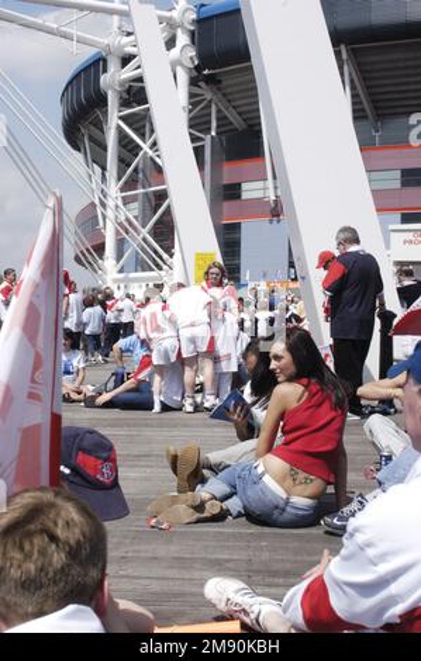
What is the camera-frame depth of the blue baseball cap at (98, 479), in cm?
304.3
